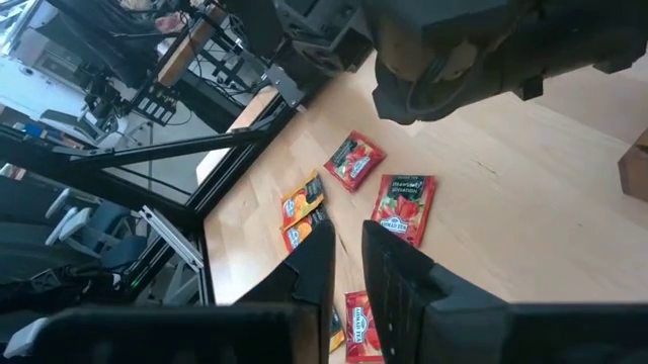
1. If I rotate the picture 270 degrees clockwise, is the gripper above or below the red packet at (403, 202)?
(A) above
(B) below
(B)
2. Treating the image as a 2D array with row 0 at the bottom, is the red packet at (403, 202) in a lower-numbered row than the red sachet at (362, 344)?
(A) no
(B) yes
(A)
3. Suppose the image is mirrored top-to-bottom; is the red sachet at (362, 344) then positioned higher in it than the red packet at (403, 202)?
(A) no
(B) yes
(B)
